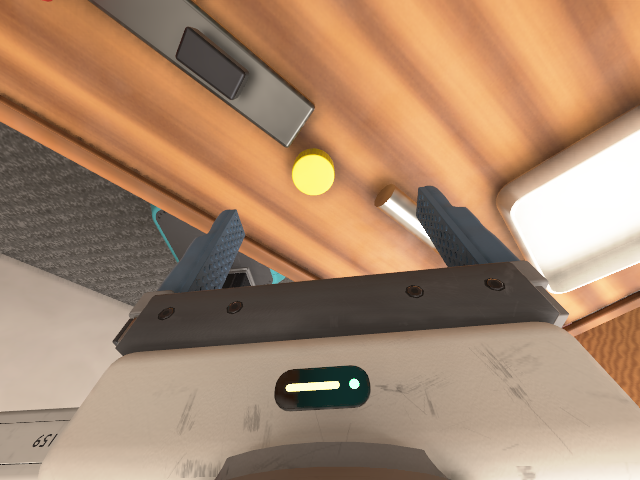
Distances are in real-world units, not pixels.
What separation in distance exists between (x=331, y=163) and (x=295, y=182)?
3.0 centimetres

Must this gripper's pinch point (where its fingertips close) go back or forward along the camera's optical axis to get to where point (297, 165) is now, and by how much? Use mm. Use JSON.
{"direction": "forward", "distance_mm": 23}

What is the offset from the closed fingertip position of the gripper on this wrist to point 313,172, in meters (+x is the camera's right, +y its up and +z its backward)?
(-0.009, 0.032, -0.026)

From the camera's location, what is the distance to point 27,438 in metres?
0.352

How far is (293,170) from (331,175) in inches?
1.10

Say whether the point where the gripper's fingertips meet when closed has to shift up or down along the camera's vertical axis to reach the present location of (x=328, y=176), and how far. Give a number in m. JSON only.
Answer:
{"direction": "up", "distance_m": 0.029}

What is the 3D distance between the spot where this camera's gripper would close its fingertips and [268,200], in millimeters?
76

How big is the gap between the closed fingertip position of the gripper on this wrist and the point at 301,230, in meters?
0.077

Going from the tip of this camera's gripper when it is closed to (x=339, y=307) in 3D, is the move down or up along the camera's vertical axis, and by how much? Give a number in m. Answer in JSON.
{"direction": "down", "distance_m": 0.036}

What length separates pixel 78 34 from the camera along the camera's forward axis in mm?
158

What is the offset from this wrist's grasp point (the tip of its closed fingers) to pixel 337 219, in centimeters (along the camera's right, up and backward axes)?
(1.1, 0.1, -6.7)

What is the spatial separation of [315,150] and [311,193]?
0.032 m

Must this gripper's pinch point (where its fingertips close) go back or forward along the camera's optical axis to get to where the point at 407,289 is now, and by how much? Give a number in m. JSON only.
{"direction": "back", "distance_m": 0.092}

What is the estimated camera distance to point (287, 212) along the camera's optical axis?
0.226 metres

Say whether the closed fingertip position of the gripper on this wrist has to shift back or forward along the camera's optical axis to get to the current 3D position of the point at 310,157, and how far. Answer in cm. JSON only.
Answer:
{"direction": "forward", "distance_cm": 2.0}

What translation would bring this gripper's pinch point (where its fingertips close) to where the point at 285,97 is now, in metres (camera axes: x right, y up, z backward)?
(-0.026, 0.074, -0.002)

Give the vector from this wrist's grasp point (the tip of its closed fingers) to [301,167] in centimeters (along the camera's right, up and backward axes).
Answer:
(-1.8, 3.5, -2.4)

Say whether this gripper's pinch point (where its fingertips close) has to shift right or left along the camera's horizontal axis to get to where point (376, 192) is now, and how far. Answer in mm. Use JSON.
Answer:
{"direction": "right", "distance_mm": 43}

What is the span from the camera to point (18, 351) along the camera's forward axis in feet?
3.764

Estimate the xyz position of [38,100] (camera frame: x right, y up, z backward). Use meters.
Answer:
(-0.194, 0.096, -0.178)
